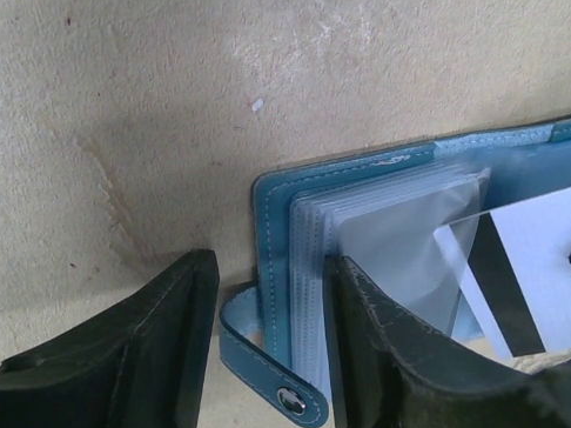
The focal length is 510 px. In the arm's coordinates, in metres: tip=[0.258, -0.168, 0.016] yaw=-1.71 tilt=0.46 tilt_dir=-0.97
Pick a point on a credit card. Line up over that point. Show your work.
Credit card: at (564, 288)
Going straight down, the gripper lands at: (264, 252)
Gap right in the image ≈ 0.098 m
Gap up in the image ≈ -0.022 m
Image right, in the arm's axes = (cos(yaw), sin(yaw)) = (cos(-1.71), sin(-1.71)) = (-0.139, -0.990)
Image up, in the arm's axes = (-sin(yaw), cos(yaw)) = (0.990, -0.139)
Move = gap right × image right + gap up × image up = 0.098 × (-0.139, -0.990) + (-0.022) × (0.990, -0.139) = (-0.035, -0.094) m
New position = tip + move = (0.258, -0.168) + (-0.035, -0.094) = (0.223, -0.262) m
Distance to move = √((-0.035)² + (-0.094)²) = 0.100 m
Lined up before moving (within 0.02 m)? 0.100 ≥ 0.02, so no
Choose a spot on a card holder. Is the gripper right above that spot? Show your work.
Card holder: at (270, 212)
Going straight down, the gripper lands at: (264, 252)
Gap right in the image ≈ 0.002 m
Gap up in the image ≈ 0.013 m
Image right, in the arm's axes = (cos(yaw), sin(yaw)) = (cos(-1.71), sin(-1.71)) = (-0.139, -0.990)
Image up, in the arm's axes = (-sin(yaw), cos(yaw)) = (0.990, -0.139)
Move = gap right × image right + gap up × image up = 0.002 × (-0.139, -0.990) + 0.013 × (0.990, -0.139) = (0.013, -0.004) m
New position = tip + move = (0.258, -0.168) + (0.013, -0.004) = (0.271, -0.172) m
Distance to move = √(0.013² + (-0.004)²) = 0.014 m
Lined up (within 0.02 m)? 0.014 < 0.02, so yes
